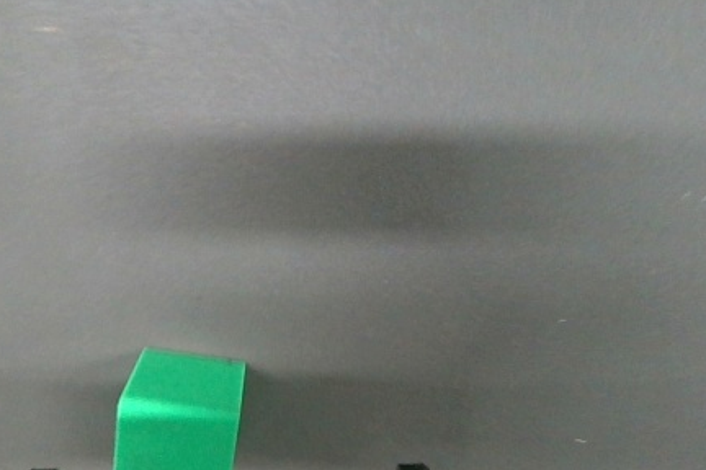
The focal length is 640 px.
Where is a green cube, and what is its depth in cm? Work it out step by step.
Position in the image: (178, 431)
Edges: (115, 422), (237, 440)
Apparent size = sqrt((237 - 115)**2 + (440 - 422)**2) = 123 px
True size ~ 3.4 cm
Depth = focal length * true size / apparent size = 640 * 3.4 / 123 = 17.7 cm
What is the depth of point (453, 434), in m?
0.214
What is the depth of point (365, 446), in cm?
21.7
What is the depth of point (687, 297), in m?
0.198
